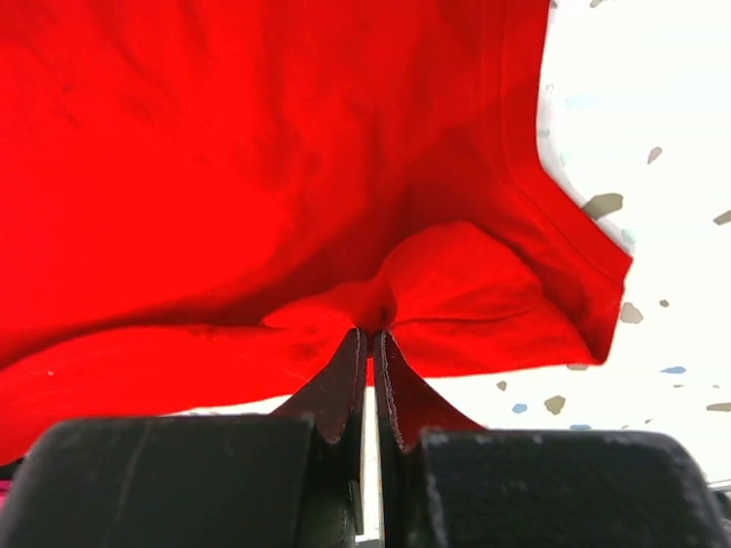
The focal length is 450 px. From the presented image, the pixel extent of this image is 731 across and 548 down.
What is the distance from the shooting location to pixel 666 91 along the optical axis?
17.6 centimetres

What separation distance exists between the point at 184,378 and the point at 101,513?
0.362 meters

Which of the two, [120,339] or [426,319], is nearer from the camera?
[426,319]

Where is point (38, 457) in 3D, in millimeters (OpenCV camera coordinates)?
(-24, 13, 32)

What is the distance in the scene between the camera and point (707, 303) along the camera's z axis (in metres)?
0.244

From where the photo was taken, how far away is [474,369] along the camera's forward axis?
289 mm

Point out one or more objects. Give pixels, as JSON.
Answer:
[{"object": "red t-shirt", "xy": [371, 325]}]

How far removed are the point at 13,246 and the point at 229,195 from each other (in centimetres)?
18.0

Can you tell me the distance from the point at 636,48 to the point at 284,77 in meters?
0.141

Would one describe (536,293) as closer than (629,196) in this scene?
No

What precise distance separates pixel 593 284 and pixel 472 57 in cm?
13.4

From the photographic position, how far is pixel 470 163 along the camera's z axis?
212mm

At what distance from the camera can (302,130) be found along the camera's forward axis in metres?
0.213

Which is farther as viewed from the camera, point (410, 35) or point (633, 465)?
point (410, 35)

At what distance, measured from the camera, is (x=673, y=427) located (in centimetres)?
32.6

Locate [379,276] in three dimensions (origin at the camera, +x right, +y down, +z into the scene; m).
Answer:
(0.003, -0.003, 0.262)

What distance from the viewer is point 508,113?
0.191m

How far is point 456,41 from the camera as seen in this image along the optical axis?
0.175m
